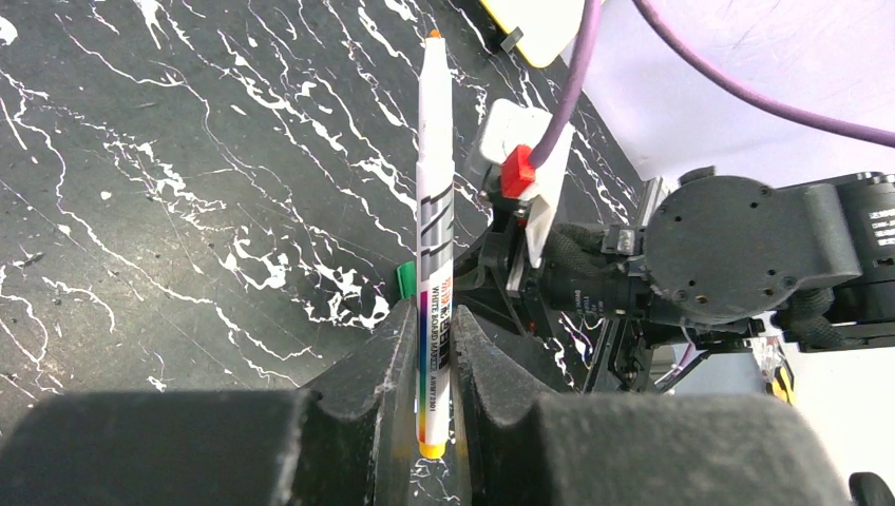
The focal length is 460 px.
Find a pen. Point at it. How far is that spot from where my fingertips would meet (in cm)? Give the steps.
Where the fingertips would meet: at (433, 315), depth ≈ 14.9 cm
Pen: at (436, 120), depth ≈ 11.0 cm
Forward = object depth - fingertip depth = 11.0 - 14.9 = -3.9 cm
Right of the fingertips ≈ 0.1 cm
Down from the fingertips ≈ -5.2 cm
Distance = √(forward² + right² + down²) = √((-3.9)² + 0.1² + (-5.2)²) = 6.5 cm
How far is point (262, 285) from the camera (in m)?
0.29
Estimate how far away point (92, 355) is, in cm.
22.7
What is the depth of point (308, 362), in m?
0.30
